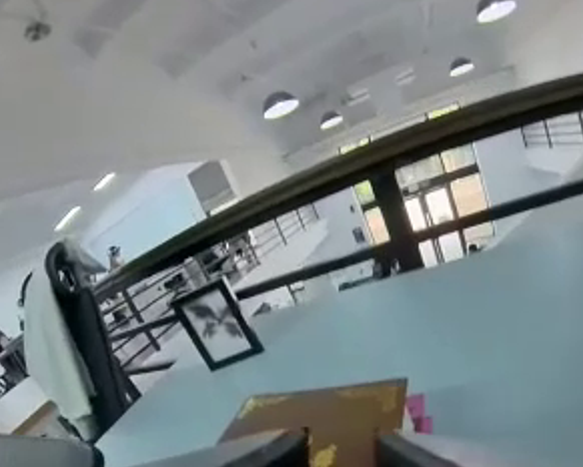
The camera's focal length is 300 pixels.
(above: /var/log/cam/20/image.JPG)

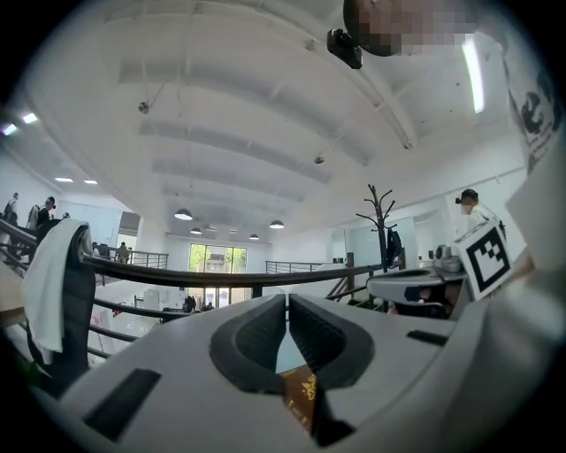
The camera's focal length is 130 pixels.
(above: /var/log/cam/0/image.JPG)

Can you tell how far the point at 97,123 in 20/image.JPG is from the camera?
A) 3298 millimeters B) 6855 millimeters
A
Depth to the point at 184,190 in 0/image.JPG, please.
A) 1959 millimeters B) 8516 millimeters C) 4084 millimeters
C
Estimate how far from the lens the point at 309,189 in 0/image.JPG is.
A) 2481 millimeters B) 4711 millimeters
B
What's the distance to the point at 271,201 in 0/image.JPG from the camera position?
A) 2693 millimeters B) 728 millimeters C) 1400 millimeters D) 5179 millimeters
D
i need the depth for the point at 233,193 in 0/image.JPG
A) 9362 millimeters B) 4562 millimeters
B
